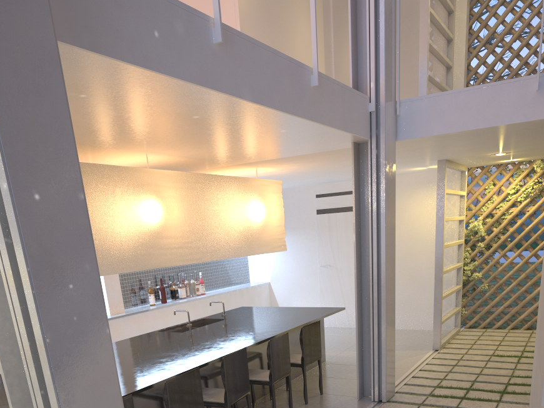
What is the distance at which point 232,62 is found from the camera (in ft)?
5.41

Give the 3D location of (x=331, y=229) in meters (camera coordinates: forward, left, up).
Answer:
(4.74, -0.52, -0.21)

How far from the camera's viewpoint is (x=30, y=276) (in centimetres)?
91

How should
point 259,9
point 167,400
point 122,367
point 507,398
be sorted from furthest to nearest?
point 259,9 → point 507,398 → point 122,367 → point 167,400

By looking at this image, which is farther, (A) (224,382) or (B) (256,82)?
(A) (224,382)

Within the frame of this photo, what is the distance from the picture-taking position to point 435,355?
3374 mm

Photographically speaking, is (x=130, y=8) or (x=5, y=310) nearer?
(x=5, y=310)

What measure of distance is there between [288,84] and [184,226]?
3.17ft

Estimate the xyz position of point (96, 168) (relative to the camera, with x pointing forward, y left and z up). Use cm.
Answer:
(223, 68, 12)

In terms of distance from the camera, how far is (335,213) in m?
4.72

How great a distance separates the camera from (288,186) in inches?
190

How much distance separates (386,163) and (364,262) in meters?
0.45

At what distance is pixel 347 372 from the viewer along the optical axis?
3.10 metres

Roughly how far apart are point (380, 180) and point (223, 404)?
4.10 ft

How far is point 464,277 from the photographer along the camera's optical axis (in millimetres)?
4224

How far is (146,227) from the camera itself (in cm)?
240

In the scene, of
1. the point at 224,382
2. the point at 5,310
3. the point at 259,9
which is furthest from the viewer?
the point at 259,9

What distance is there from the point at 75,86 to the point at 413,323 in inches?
140

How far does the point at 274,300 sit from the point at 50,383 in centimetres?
419

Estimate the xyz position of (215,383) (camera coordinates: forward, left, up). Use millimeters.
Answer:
(2374, 279, -815)

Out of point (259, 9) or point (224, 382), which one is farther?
point (259, 9)

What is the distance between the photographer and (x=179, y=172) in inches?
104

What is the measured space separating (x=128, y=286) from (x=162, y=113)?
2276 mm
